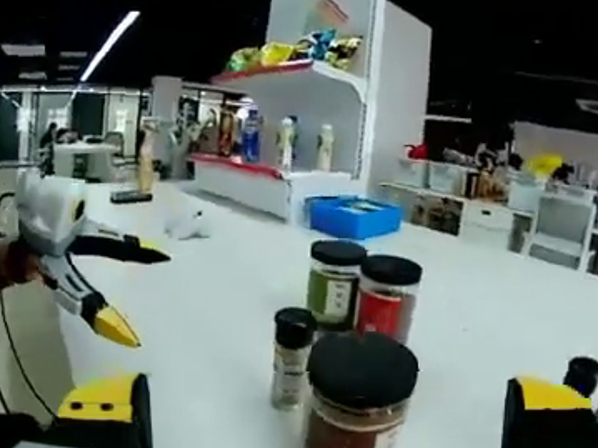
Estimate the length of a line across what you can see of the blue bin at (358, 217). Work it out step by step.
Actual size ~ 33.2 cm
Edge pixels: (305, 211), (401, 225)
Size in pixels = sqrt((401 - 305)**2 + (225 - 211)**2) = 97 px
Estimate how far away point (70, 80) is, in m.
5.369
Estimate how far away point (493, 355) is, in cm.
46.1
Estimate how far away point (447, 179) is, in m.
2.680
